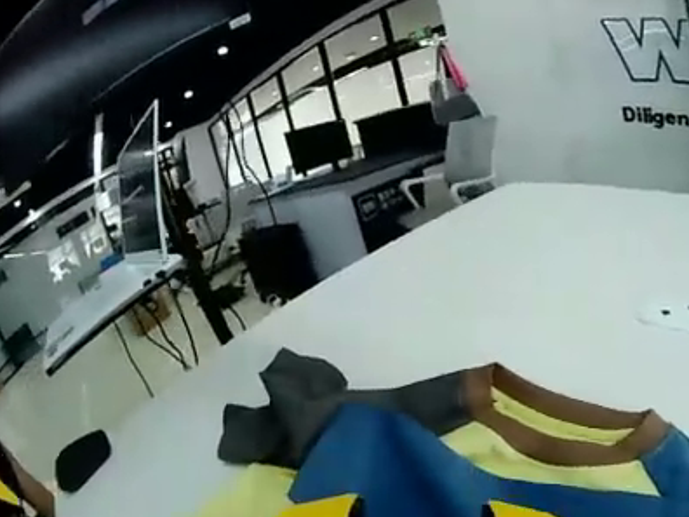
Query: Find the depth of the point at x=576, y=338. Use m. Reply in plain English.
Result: The picture puts the point at x=576, y=338 at a depth of 0.27m.
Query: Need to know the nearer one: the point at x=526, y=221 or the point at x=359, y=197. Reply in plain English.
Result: Of the two, the point at x=526, y=221 and the point at x=359, y=197, the one nearest the camera is the point at x=526, y=221.
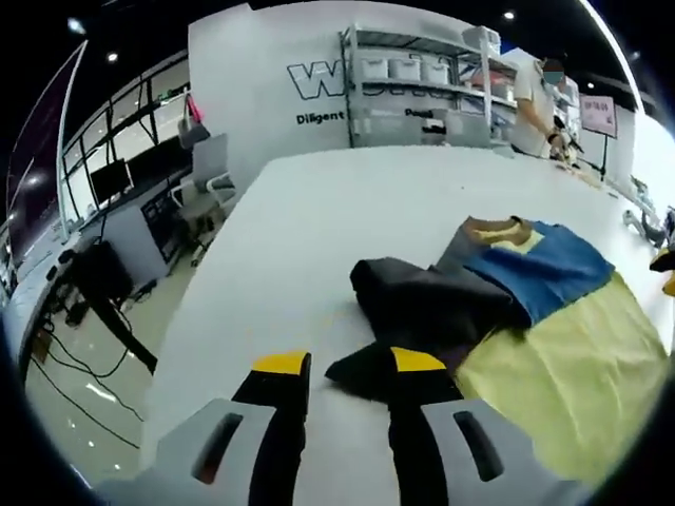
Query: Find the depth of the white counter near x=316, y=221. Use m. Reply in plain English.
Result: The picture puts the white counter near x=316, y=221 at a depth of 0.33m.
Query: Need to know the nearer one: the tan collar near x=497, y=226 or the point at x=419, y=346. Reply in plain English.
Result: Of the two, the tan collar near x=497, y=226 and the point at x=419, y=346, the one nearest the camera is the point at x=419, y=346.
